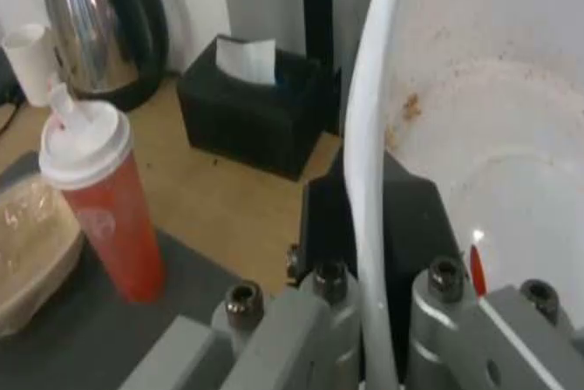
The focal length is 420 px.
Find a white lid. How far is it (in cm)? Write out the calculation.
Location: (85, 139)
Opposite edges: (42, 132), (130, 150)
Size in the image = sqrt((130 - 42)^2 + (150 - 132)^2) = 90 px
Real size ≈ 8.7 cm
Depth = focal length * real size / size in the image = 420 * 8.7 / 90 = 40.6 cm
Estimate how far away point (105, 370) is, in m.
0.48
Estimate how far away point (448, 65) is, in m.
0.19
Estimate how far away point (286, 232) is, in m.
0.60
